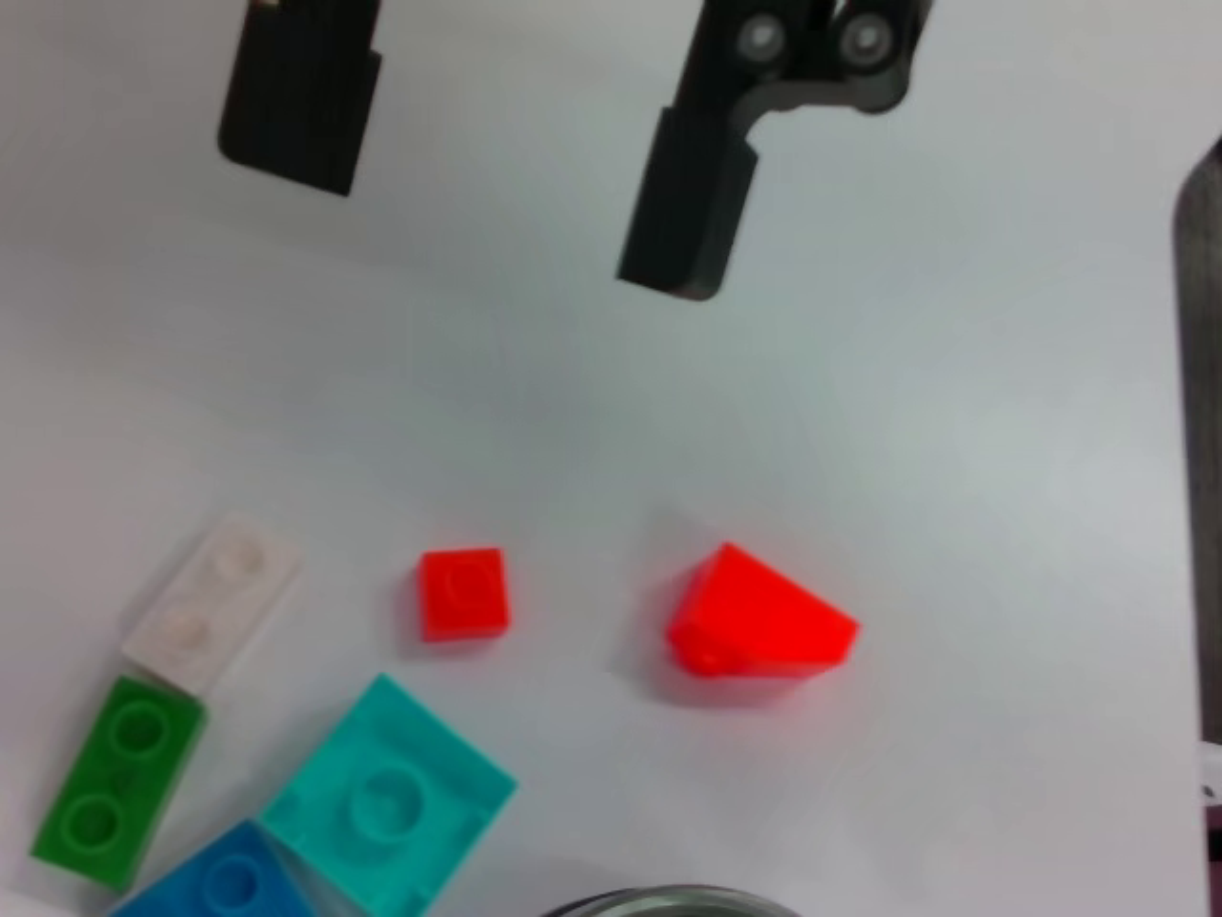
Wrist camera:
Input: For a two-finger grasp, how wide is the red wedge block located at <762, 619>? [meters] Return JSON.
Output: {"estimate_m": 0.031}
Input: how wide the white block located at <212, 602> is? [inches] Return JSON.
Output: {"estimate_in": 0.7}
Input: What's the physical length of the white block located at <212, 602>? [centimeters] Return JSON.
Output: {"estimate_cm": 3.1}
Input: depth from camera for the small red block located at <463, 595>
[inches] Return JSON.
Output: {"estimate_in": 8.7}
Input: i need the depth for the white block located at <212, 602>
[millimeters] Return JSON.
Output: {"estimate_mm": 212}
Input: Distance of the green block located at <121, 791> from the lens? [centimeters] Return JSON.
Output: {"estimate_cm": 19.7}
